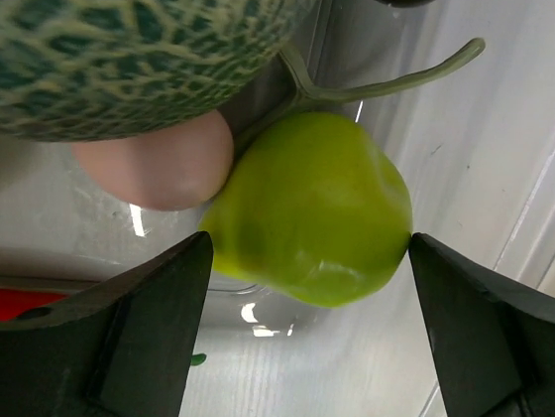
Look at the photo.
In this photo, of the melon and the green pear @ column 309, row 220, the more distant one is the green pear.
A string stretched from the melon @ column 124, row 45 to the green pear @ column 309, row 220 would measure 84mm.
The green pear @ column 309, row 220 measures 71mm across.
